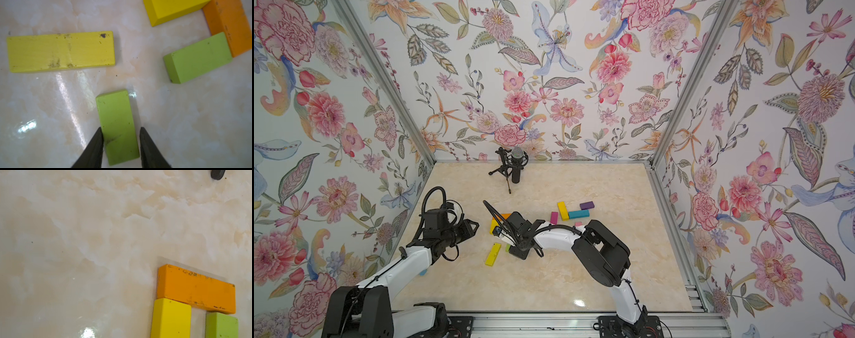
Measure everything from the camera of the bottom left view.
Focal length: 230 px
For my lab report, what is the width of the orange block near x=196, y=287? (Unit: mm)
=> 30 millimetres
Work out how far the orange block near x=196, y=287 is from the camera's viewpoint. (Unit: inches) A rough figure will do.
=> 8 inches
